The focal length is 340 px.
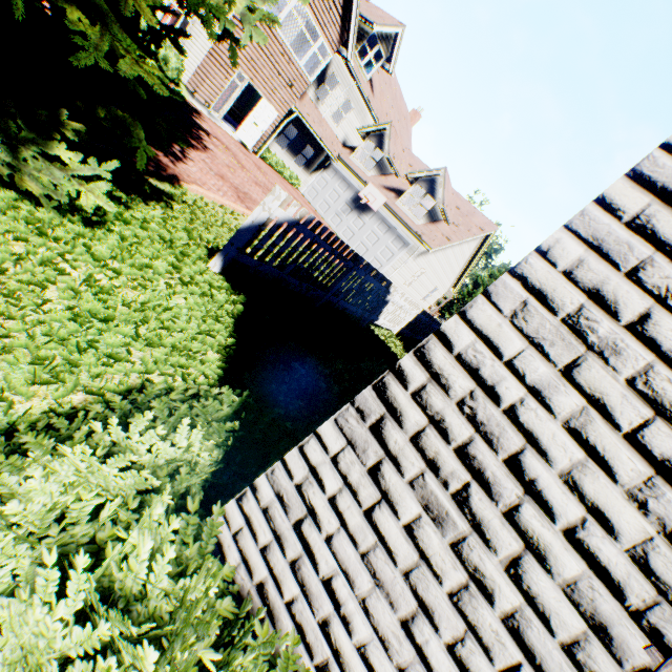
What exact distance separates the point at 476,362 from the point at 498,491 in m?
0.46

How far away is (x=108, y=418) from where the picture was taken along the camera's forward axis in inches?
86.1

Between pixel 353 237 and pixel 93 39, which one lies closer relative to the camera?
pixel 93 39

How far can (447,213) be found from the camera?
20.0m

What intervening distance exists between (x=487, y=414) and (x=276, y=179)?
20.3 meters

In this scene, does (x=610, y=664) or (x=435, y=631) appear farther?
(x=435, y=631)

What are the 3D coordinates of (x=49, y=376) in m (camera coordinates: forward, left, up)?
(2.36, 2.01, -0.28)

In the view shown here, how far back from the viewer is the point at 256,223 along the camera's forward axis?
4207 millimetres

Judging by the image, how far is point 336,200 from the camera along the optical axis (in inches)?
880

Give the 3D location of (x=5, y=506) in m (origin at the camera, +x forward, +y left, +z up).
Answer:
(1.34, 1.32, -0.68)

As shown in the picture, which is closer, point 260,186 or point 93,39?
point 93,39

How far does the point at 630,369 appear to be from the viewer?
1073 millimetres

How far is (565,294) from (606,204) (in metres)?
0.33

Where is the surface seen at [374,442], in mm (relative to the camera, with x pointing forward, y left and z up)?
(1418, -162, -450)

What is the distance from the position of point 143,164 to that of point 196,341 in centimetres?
297

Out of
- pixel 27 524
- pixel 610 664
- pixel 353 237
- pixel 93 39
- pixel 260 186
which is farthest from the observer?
pixel 353 237

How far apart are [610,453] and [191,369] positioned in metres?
2.96

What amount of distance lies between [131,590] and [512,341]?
1.75 m

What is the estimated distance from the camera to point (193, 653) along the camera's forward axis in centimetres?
113

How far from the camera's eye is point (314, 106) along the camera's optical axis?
19672mm

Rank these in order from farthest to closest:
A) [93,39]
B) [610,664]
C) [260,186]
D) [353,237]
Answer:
1. [353,237]
2. [260,186]
3. [93,39]
4. [610,664]

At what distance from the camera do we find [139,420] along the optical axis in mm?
1822

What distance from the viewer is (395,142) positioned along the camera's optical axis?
21500 mm
